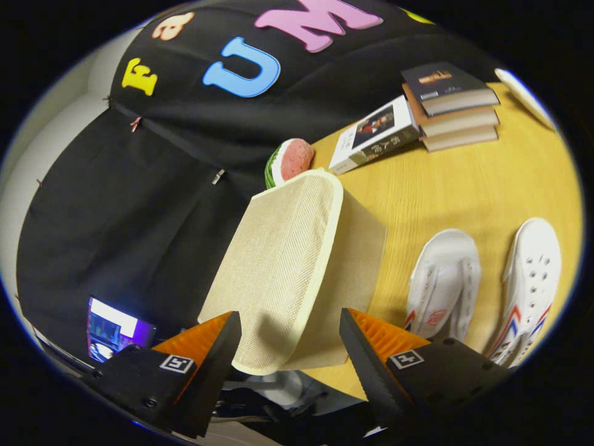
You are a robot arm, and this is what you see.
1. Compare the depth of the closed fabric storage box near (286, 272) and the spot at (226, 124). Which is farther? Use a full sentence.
Comparing the closed fabric storage box near (286, 272) with the spot at (226, 124), the object at greater depth is the spot at (226, 124).
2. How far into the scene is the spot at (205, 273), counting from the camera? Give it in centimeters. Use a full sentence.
The distance from the camera to the spot at (205, 273) is 103.2 centimeters.
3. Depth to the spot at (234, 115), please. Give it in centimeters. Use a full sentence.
The spot at (234, 115) has a depth from the camera of 81.0 centimeters.
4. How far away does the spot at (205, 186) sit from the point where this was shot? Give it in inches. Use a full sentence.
The estimated depth of the spot at (205, 186) from the camera is 44.9 inches.
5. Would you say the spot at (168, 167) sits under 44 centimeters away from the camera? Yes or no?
No.
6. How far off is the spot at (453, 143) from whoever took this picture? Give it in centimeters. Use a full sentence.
Looking through the camera, the spot at (453, 143) is about 26.7 centimeters away.
